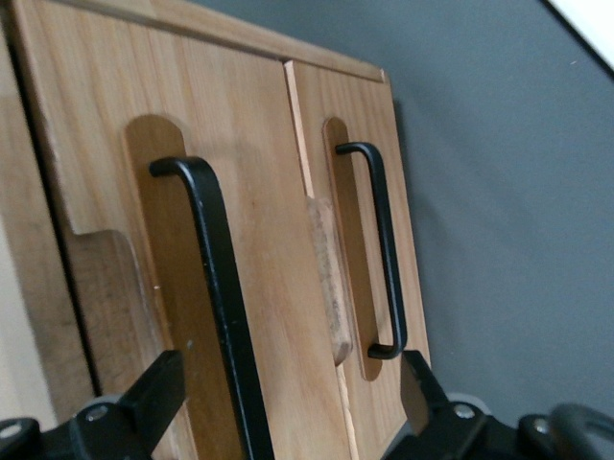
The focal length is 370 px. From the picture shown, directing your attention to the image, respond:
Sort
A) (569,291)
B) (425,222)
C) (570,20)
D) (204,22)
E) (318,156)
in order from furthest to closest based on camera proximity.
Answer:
1. (425,222)
2. (569,291)
3. (570,20)
4. (318,156)
5. (204,22)

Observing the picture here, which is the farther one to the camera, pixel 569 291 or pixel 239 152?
pixel 569 291

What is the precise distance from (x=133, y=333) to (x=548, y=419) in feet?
0.473

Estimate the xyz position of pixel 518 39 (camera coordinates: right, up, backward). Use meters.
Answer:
(0.170, 0.157, -0.300)

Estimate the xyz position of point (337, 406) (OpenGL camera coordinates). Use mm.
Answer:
(18, -121, -252)

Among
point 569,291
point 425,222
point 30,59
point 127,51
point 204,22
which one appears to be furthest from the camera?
point 425,222

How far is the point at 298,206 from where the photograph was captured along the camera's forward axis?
23.6 centimetres

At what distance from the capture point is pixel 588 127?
0.285 metres

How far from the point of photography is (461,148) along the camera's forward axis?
0.343 metres

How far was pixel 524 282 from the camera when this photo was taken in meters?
0.335

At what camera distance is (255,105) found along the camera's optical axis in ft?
0.707

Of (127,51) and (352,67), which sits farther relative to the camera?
(352,67)

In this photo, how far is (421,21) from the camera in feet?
1.118

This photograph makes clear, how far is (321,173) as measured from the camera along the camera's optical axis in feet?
0.833

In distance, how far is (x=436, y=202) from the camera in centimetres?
36.8

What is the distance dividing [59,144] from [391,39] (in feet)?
1.062

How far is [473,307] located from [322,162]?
22.7cm

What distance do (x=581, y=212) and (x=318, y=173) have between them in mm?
223

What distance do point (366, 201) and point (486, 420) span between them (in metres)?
0.212

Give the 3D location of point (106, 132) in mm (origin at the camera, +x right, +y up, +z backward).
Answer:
(-83, 39, -147)

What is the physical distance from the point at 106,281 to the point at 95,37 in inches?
3.87

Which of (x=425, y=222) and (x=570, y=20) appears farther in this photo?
(x=425, y=222)

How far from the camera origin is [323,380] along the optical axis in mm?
243
